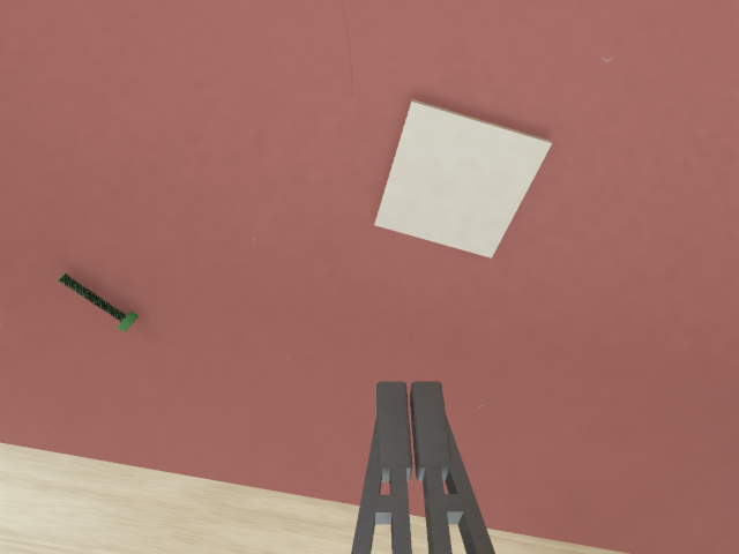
1. Verify: TCP axis passes within 0.026 metres of the tile. (yes/no)
no
2. Verify: TCP axis passes within 0.03 metres of the point at x=286, y=6. (yes/no)
no
3. In which direction and by how much should the end effector translate sideways to align with the bolt? No need to be exact.
0.20 metres to the left
4. Tell the distance of the fingers tips to the point at x=529, y=361. No need to be exact.
0.22 metres
5. What's the distance from my viewpoint to the tile? No need to be exact.
0.22 metres
